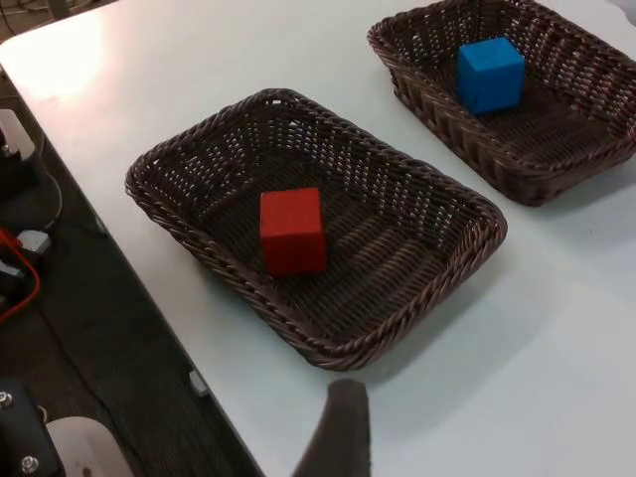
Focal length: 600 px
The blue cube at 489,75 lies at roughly 59 centimetres from the camera.
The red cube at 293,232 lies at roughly 47 centimetres from the camera.
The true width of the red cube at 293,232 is 5 centimetres.
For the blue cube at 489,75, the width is 7 centimetres.
